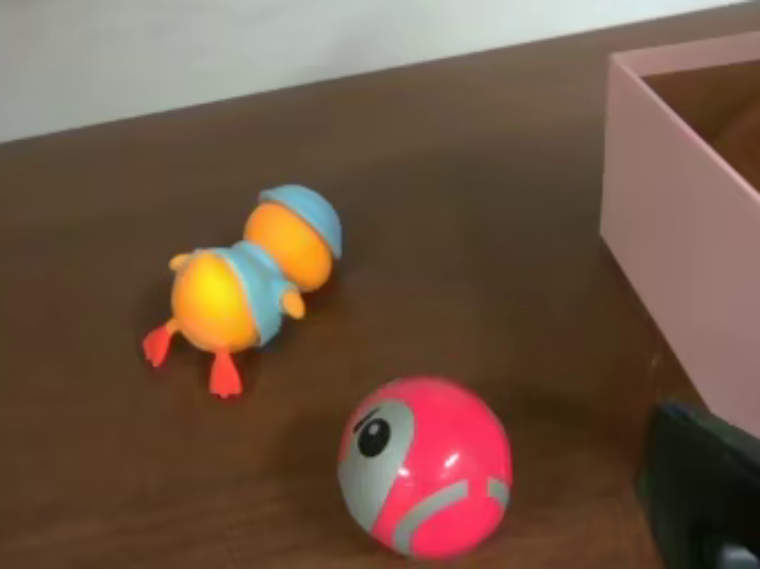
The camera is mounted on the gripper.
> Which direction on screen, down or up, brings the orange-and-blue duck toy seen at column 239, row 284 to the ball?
Down.
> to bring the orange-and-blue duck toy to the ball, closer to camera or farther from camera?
Closer.
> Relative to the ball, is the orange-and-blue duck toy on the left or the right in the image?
Left.
